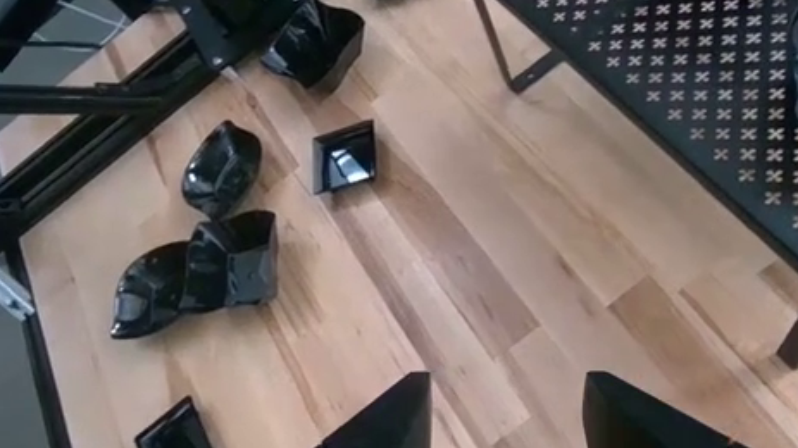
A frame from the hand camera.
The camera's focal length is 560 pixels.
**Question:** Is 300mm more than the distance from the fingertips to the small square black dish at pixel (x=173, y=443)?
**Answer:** nope

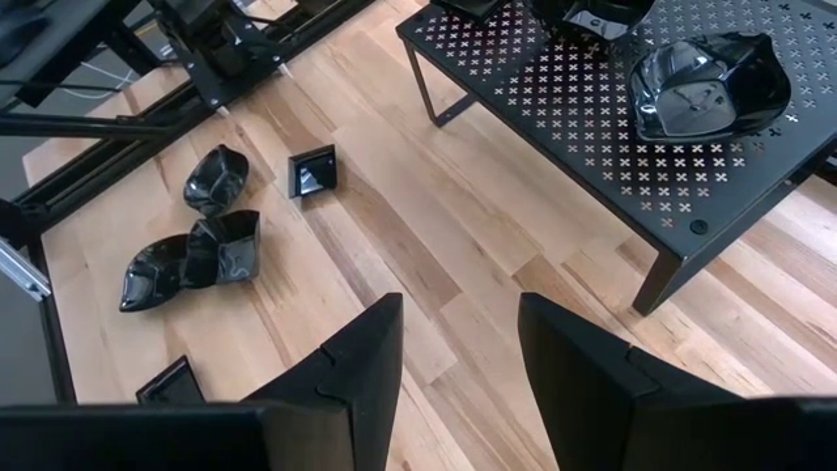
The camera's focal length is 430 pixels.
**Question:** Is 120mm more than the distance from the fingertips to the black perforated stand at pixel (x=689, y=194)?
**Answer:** nope

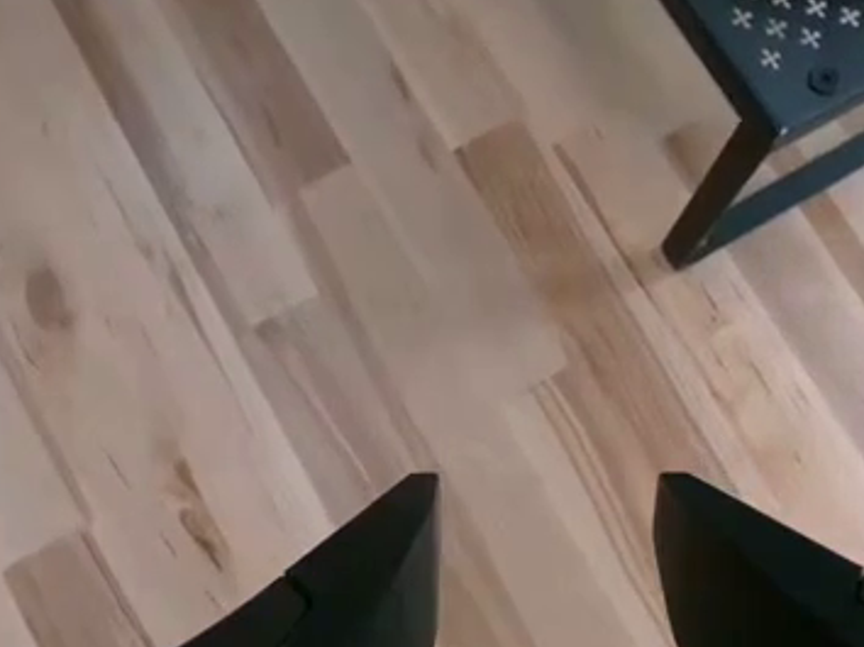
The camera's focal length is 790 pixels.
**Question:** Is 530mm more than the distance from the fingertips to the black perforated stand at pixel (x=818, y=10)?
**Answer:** yep

